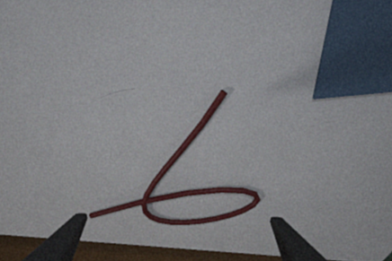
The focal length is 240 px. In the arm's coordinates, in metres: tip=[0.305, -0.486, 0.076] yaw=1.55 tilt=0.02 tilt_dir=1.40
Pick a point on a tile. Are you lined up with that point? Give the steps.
Tile: at (378, 23)
Going straight down, the gripper lands at: (178, 129)
Offset right in the picture ≈ 0.152 m
Offset up in the picture ≈ 0.094 m
Picture right, in the arm's axes = (cos(yaw), sin(yaw)) = (cos(1.55), sin(1.55)) = (0.021, 1.000)
Picture up, in the arm's axes = (-sin(yaw), cos(yaw)) = (-1.000, 0.021)
Move = offset right · picture right + offset up · picture up = 0.152 · (0.021, 1.000) + 0.094 · (-1.000, 0.021) = (-0.091, 0.154) m
New position = tip + move = (0.305, -0.486) + (-0.091, 0.154) = (0.214, -0.332) m
Length of the move = √((-0.091)² + 0.154²) = 0.179 m
Lined up (within 0.02 m)? 0.179 ≥ 0.02, so no
